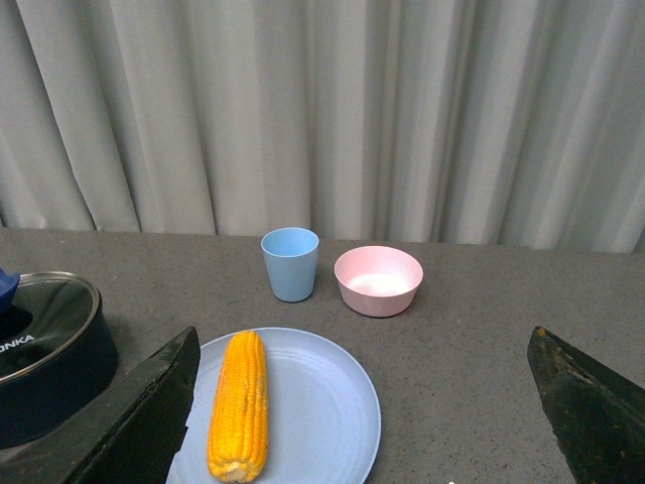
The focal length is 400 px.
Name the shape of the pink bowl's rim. round
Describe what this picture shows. A yellow ear of corn lies on a pale plate on a grey-brown surface, with a blue cup, a pink bowl and a dark lidded pot nearby and a light curtain behind.
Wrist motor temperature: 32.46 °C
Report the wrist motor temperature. 32.46 °C
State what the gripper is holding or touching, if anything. The gripper is open and isn't holding anything.
Which is closer: the plate at (323, 404), the spot at pixel (137, 151)? plate at (323, 404)
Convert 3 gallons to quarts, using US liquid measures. 3 US gallons is 12 quarts.
